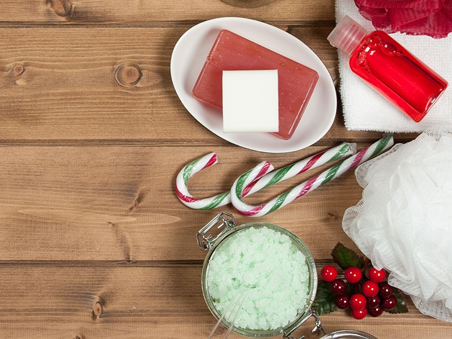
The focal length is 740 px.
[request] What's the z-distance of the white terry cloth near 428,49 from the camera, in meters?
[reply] 0.576 m
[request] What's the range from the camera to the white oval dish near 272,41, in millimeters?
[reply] 582 mm
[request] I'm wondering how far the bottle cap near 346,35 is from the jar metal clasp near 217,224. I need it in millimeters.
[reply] 180 mm
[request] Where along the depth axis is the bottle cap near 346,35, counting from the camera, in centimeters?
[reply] 56.3 cm
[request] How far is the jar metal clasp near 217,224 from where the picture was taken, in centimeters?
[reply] 59.2 cm
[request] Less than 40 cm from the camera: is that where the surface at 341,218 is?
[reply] no
